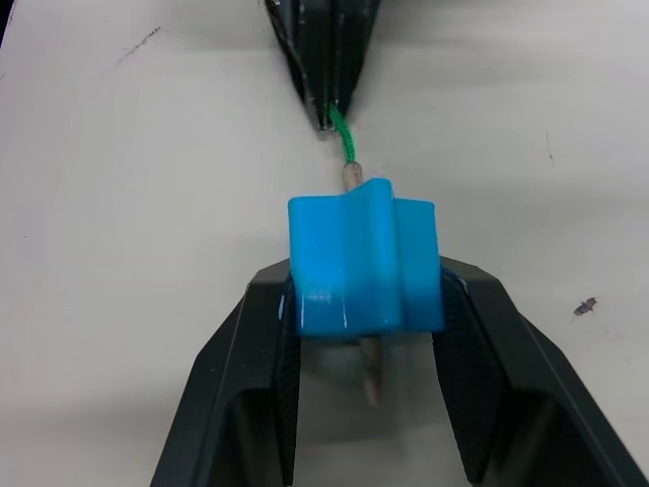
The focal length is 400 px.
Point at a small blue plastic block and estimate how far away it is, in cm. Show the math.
Location: (366, 271)
Edge pixels: (361, 184), (369, 334)
Apparent size = √((369 - 361)² + (334 - 184)²) = 150 px
Actual size ≈ 2.9 cm
Depth = focal length · actual size / apparent size = 400 · 2.9 / 150 = 7.7 cm
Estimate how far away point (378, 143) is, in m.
0.118
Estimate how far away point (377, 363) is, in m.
0.090
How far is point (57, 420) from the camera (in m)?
0.087
